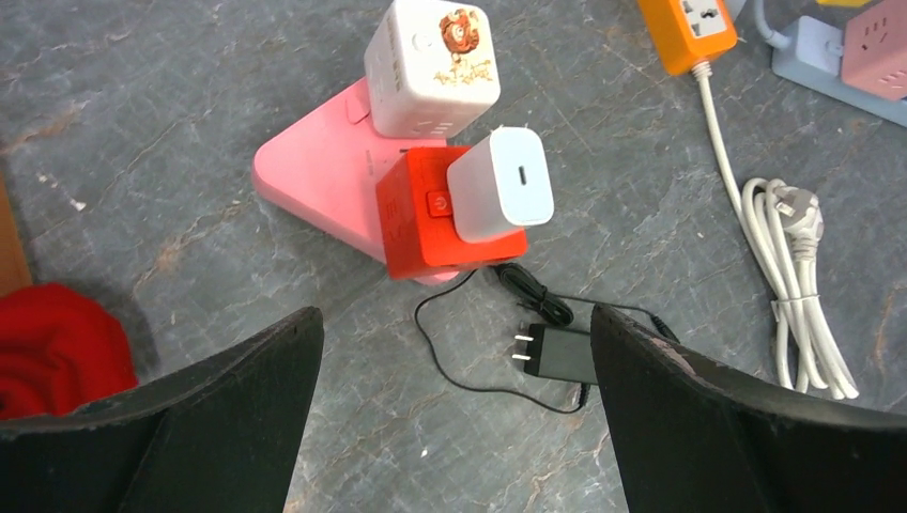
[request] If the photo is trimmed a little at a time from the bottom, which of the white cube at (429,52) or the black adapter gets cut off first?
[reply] The black adapter
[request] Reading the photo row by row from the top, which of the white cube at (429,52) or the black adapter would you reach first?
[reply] The white cube
